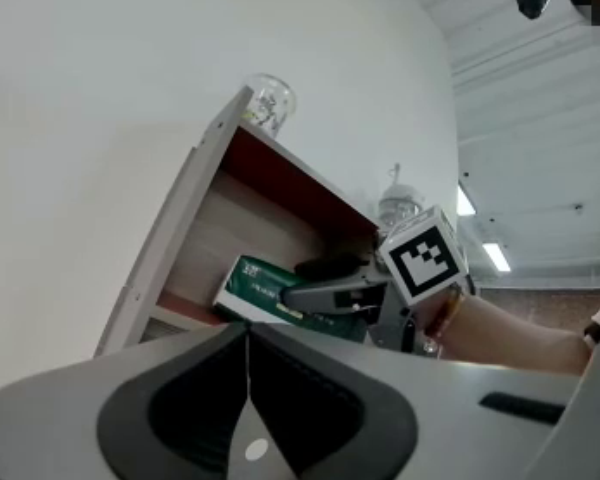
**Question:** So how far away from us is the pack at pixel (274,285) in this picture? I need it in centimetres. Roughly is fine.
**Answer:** 30 centimetres.

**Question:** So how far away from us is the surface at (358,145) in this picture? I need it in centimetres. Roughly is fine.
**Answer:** 60 centimetres.

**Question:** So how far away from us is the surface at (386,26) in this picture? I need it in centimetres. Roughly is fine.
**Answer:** 79 centimetres.

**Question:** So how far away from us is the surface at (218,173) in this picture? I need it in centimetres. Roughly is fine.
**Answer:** 37 centimetres.

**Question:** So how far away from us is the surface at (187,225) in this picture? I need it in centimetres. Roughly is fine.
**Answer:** 22 centimetres.

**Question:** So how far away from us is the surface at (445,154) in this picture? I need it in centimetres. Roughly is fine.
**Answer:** 97 centimetres.

